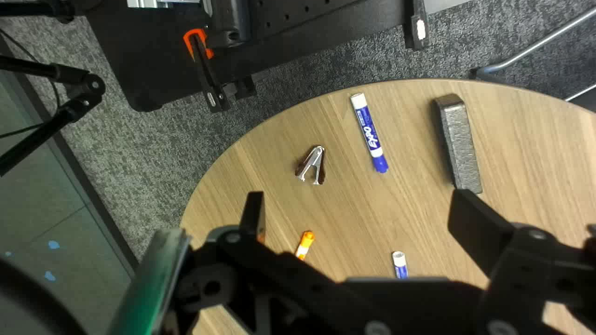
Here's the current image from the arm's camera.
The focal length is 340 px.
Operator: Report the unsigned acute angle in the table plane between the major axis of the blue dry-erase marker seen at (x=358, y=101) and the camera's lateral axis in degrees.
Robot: 67
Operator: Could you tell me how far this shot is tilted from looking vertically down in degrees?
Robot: 27
